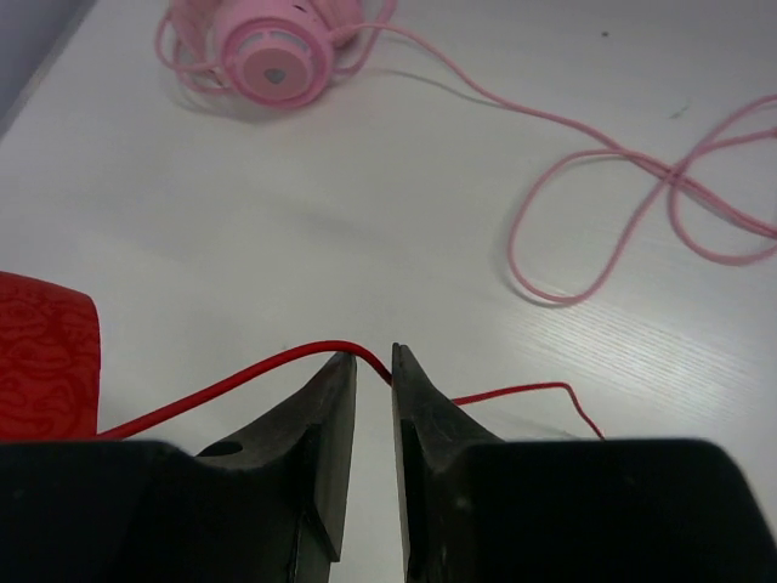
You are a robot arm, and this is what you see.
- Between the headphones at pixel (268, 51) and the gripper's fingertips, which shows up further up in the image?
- the headphones at pixel (268, 51)
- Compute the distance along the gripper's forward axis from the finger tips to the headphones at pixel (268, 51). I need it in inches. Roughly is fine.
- 13 inches
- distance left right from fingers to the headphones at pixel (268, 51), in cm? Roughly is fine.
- 9 centimeters to the left
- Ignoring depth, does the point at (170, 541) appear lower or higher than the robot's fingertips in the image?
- lower
